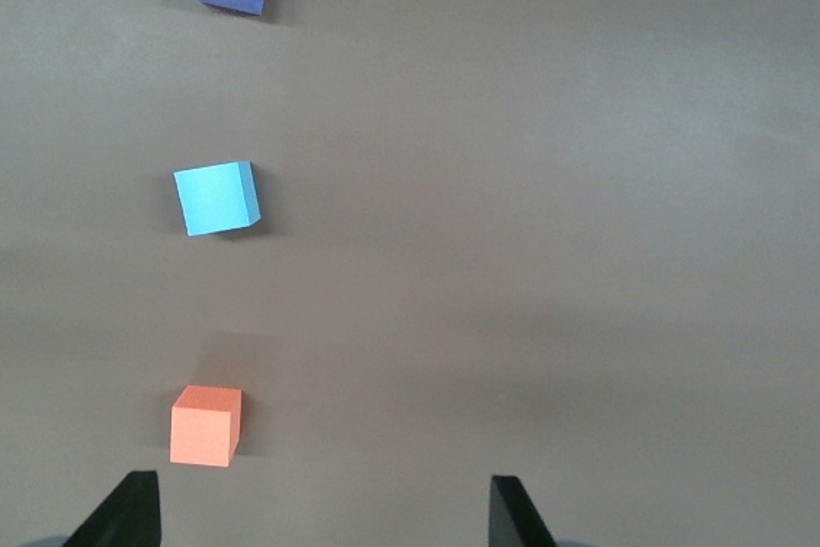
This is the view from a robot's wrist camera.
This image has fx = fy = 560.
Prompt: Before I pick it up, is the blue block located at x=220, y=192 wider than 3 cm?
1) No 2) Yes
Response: 2) Yes

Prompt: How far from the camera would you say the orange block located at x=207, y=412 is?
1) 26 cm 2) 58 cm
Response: 2) 58 cm

